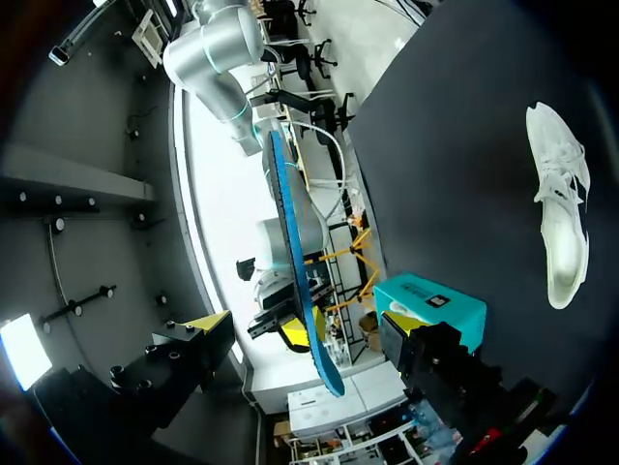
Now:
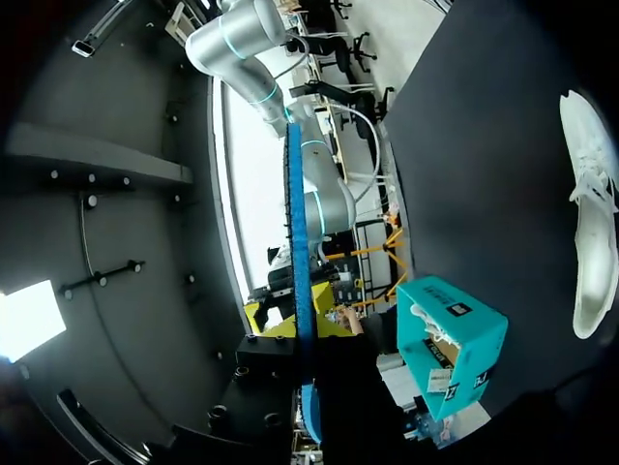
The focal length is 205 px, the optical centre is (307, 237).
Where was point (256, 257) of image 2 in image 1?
[225, 270]
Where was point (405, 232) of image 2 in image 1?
[374, 235]
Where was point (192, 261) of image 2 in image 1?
[161, 280]
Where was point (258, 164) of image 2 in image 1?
[220, 176]
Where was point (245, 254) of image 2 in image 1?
[213, 269]
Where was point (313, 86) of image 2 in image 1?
[274, 95]
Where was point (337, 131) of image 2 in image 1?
[297, 139]
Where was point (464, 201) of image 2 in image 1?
[432, 202]
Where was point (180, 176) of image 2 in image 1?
[143, 194]
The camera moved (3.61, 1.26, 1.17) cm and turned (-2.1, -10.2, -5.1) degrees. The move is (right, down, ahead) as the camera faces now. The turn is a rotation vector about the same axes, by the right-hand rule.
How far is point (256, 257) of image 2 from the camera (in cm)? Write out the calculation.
Same point in image 1: (225, 270)
Lens distortion: small
Corrected for the turn = (225, 270) rotated by (2.1, 10.2, 5.1) degrees = (263, 255)
Disparity in x = 263 - 256 = 7 px, too small to triangulate
Depth by eye ≈ 336.2 cm
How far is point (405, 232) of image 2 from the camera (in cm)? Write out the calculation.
Same point in image 1: (374, 235)
Lens distortion: too large to triangulate
Depth by eye ≈ 86.8 cm
